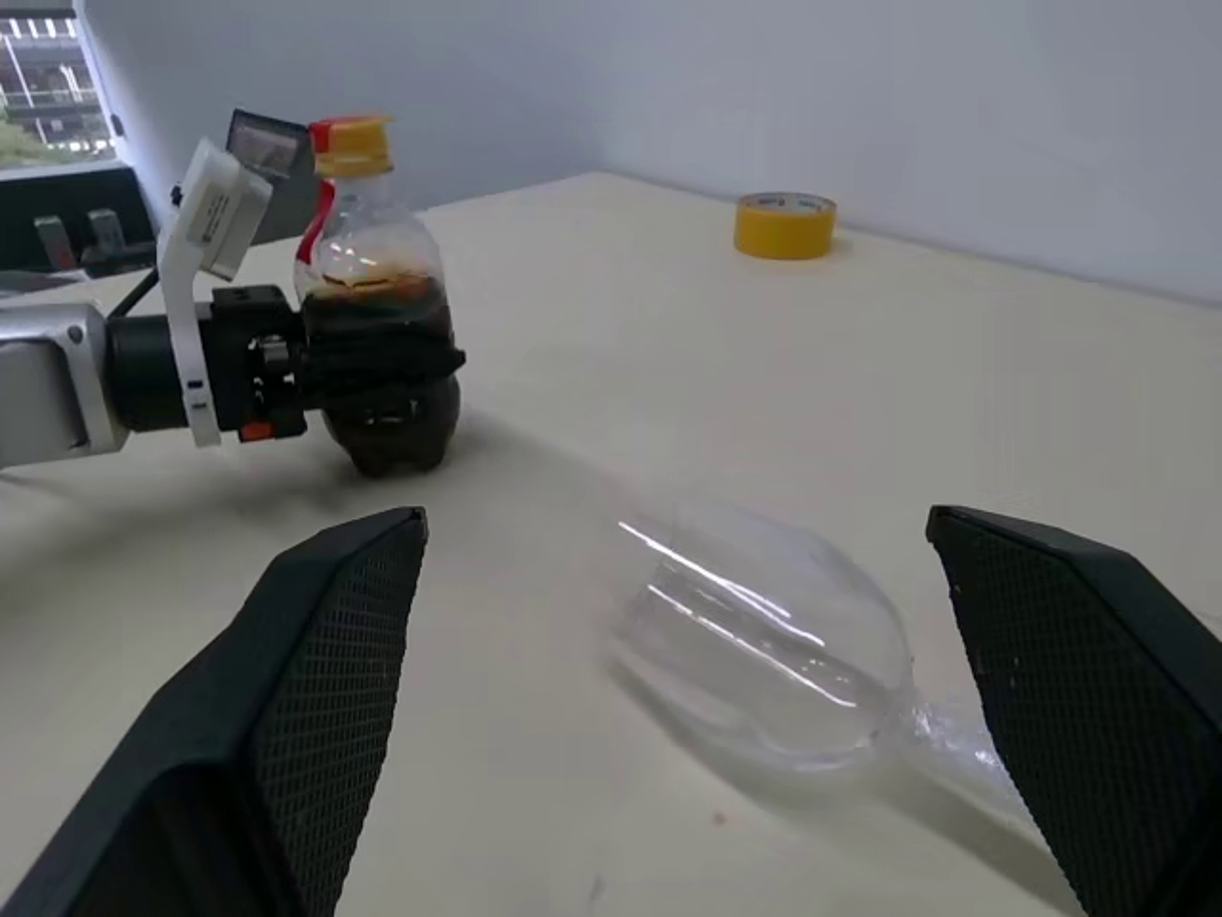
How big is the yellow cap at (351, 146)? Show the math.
Real size ≈ 2.9 cm
Endpoints: (316, 148), (388, 145)
Size in pixels = √((388 − 316)² + (148 − 145)²) = 72 px
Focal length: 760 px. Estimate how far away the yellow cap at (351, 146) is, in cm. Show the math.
Depth = focal length × real size ÷ size in pixels = 760 × 2.9 ÷ 72 = 30.6 cm
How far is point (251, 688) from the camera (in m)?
0.06
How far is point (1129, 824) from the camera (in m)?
0.07
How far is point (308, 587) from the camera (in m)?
0.07
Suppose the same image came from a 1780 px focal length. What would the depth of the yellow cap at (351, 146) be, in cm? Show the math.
Depth = focal length × real size ÷ size in pixels = 1780 × 2.9 ÷ 72 = 71.7 cm
